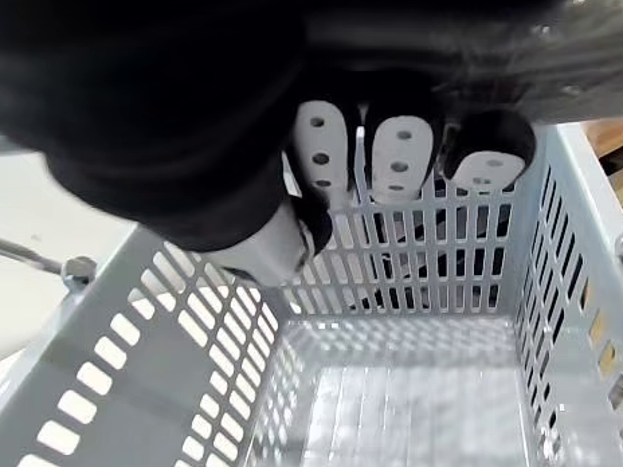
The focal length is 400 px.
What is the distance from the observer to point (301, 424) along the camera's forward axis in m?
0.33

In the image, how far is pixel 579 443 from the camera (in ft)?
0.51

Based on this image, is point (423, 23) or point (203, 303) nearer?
point (423, 23)

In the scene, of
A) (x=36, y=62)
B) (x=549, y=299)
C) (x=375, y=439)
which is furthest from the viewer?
(x=375, y=439)

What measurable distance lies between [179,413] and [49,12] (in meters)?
0.26

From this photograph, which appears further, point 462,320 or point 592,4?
point 462,320

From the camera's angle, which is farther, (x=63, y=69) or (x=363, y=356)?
(x=363, y=356)

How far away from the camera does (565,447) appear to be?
0.584ft

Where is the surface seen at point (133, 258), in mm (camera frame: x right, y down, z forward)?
(-99, 14, 233)

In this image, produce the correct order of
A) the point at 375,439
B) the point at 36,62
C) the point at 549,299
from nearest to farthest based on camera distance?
1. the point at 36,62
2. the point at 549,299
3. the point at 375,439

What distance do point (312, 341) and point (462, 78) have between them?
329 millimetres

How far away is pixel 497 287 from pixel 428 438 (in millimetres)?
125

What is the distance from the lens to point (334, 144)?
80 mm

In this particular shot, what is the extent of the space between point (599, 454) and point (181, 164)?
0.531 ft

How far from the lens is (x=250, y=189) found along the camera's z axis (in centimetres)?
7.1

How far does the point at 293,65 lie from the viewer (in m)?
0.06

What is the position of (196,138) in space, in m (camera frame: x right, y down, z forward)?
(-0.016, -0.014, 0.059)

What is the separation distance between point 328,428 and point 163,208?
305 millimetres

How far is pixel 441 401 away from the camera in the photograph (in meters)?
0.31

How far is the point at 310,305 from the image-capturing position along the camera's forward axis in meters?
0.38

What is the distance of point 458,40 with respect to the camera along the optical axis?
0.212 ft

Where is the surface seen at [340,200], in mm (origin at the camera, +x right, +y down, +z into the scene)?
(7, -8, 100)

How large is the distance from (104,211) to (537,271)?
9.70 inches
